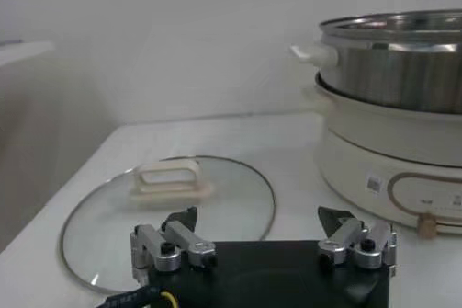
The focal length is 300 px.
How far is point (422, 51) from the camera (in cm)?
26.4
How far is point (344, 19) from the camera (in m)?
0.457
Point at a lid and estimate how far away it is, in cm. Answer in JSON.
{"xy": [228, 190], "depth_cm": 45.0}
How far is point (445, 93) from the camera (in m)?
0.268
